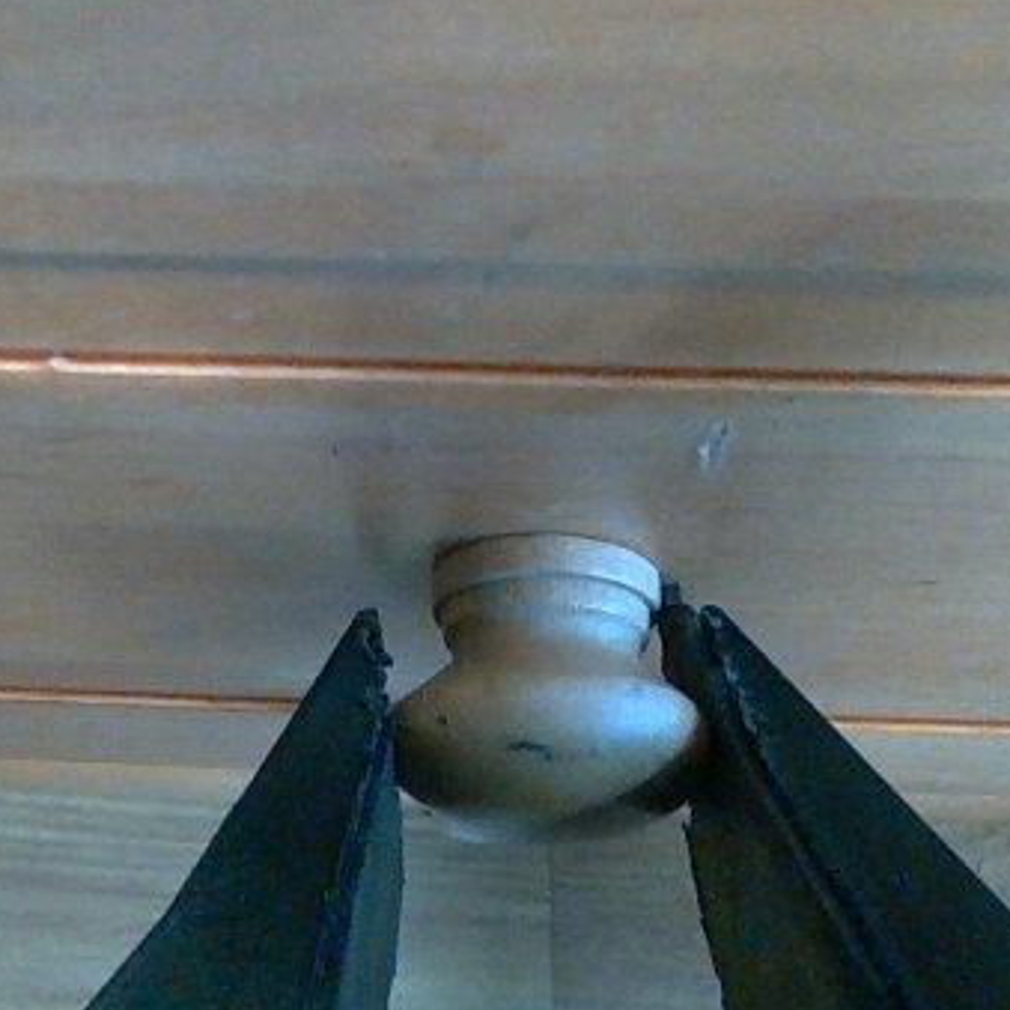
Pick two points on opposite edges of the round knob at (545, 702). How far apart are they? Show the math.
Real span ≈ 2.2 cm
Edges: (529, 534), (559, 836)
Span in pixels = √((559 - 529)² + (836 - 534)²) = 303 px
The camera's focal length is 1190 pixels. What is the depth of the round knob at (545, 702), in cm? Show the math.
Depth = focal length × real span / span in pixels = 1190 × 2.2 / 303 = 8.6 cm
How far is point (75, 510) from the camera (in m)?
0.09
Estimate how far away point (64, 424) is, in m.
0.07
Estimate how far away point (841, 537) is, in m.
0.09
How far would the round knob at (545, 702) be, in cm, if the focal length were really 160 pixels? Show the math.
Depth = focal length × real span / span in pixels = 160 × 2.2 / 303 = 1.2 cm
